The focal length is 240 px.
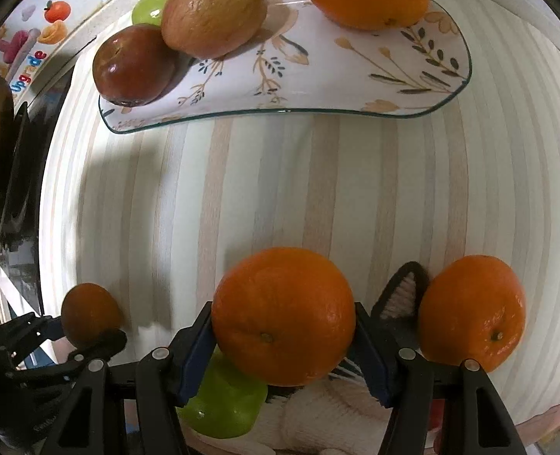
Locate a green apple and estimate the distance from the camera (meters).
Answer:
[222,407], 0.088 meters

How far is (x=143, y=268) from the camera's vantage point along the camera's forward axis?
0.150 meters

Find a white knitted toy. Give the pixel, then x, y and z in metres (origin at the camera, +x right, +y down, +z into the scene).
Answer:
(323, 418), at (0.029, 0.127, 0.120)

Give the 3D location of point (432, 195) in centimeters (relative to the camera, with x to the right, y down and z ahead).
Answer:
(8.3, -1.9, 11.1)

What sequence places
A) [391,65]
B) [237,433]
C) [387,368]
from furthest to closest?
[391,65] → [237,433] → [387,368]

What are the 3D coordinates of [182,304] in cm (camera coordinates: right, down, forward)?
(-6.4, 4.9, 14.2)

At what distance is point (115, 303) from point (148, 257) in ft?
0.185

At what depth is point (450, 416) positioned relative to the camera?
0.043 m

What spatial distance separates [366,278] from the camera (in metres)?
0.118

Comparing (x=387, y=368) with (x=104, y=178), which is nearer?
(x=387, y=368)

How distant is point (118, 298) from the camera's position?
0.514 feet

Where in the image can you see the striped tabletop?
[268, 183]

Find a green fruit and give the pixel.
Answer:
(147, 8)

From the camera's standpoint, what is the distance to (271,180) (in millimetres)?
130

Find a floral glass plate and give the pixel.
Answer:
[323,90]

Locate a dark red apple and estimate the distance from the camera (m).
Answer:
(134,65), 0.100 m

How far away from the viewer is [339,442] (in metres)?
0.116

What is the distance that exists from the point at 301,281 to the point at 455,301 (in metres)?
0.068

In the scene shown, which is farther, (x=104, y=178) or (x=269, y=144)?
(x=104, y=178)

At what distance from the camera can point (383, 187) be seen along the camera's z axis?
0.384 ft

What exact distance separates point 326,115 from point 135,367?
0.497 feet

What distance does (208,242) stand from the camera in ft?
0.452

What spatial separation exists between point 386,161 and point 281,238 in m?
0.072
